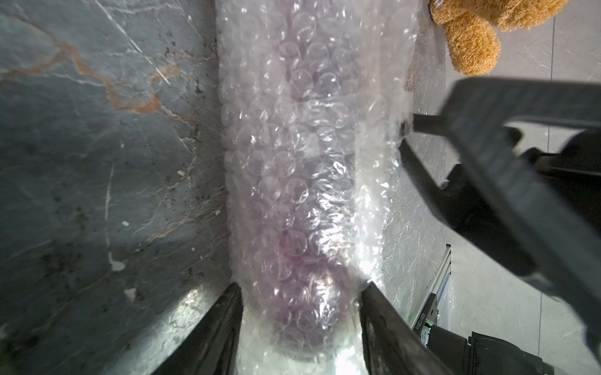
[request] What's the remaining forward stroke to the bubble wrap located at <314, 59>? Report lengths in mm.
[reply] approx. 23 mm
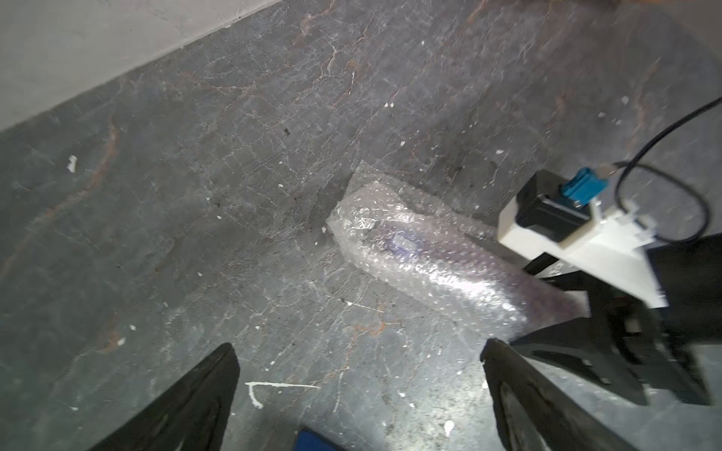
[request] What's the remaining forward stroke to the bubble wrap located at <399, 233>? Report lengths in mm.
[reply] approx. 136 mm
